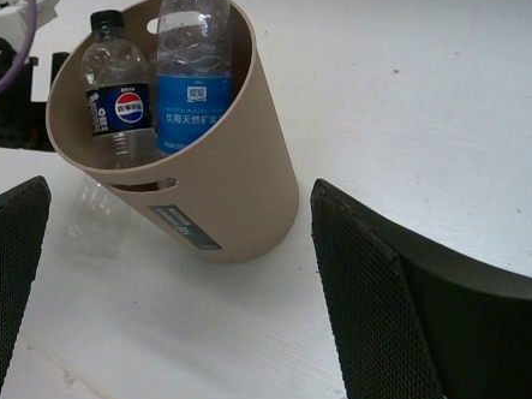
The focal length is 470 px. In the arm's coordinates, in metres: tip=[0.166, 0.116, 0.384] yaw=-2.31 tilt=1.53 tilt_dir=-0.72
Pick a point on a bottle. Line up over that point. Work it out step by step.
Bottle: pixel (193, 31)
Going straight down, the gripper lands at: (341, 382)
Error right in the image ≈ -0.044 m
Error up in the image ≈ 0.217 m
Image right, in the arm's axes = (cos(yaw), sin(yaw)) = (cos(-2.31), sin(-2.31)) = (-0.674, -0.739)
Image up, in the arm's axes = (-sin(yaw), cos(yaw)) = (0.739, -0.674)
Move = error right × image right + error up × image up = -0.044 × (-0.674, -0.739) + 0.217 × (0.739, -0.674) = (0.190, -0.114) m
Goal = tip + move = (0.166, 0.116) + (0.190, -0.114) = (0.356, 0.002) m
Distance to move = √(0.190² + (-0.114)²) = 0.222 m
Lined up before the move (within 0.02 m)? 0.222 ≥ 0.02, so no
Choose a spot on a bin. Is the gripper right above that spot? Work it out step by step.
Bin: pixel (231, 200)
Going straight down, the gripper lands at: (341, 382)
Error right in the image ≈ -0.053 m
Error up in the image ≈ 0.123 m
Image right, in the arm's axes = (cos(yaw), sin(yaw)) = (cos(-2.31), sin(-2.31)) = (-0.674, -0.739)
Image up, in the arm's axes = (-sin(yaw), cos(yaw)) = (0.739, -0.674)
Move = error right × image right + error up × image up = -0.053 × (-0.674, -0.739) + 0.123 × (0.739, -0.674) = (0.127, -0.044) m
Goal = tip + move = (0.166, 0.116) + (0.127, -0.044) = (0.293, 0.072) m
Distance to move = √(0.127² + (-0.044)²) = 0.134 m
Lined up (within 0.02 m)? 0.134 ≥ 0.02, so no
